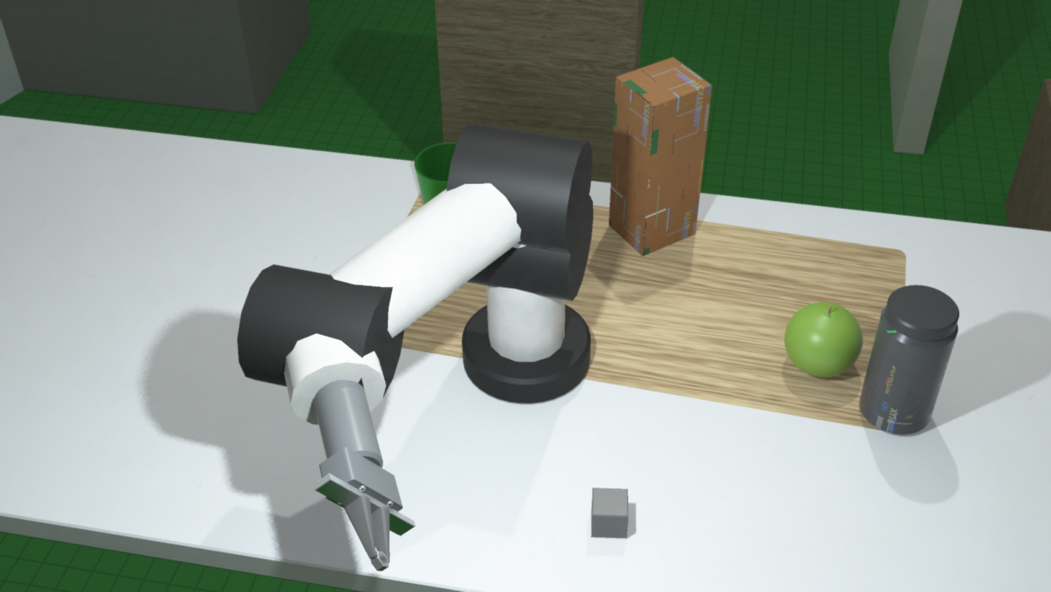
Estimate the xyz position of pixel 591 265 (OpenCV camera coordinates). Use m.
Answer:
(0.076, -0.035, 1.405)

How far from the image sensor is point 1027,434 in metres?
1.208

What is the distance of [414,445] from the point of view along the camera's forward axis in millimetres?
1202

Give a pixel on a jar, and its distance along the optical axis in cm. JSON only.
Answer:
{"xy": [909, 359], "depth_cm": 113.5}

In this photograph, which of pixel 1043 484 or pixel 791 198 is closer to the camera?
pixel 1043 484

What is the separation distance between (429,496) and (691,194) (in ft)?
1.580

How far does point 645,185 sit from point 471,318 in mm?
247

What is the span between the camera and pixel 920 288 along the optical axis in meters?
1.155

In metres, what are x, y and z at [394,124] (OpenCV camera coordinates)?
(-0.353, -0.462, 3.293)

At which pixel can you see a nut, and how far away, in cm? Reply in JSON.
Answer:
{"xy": [380, 561], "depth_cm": 89.1}

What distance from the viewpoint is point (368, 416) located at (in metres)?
0.976

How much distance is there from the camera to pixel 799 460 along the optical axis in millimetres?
1185

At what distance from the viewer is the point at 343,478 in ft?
2.993

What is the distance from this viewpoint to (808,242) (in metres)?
1.434

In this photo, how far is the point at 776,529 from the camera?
1.124 metres

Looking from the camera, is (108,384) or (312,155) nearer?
(108,384)

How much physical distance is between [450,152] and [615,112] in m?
0.203

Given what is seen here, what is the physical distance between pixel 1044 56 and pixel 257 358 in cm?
313.5

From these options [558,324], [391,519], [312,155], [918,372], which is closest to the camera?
[391,519]
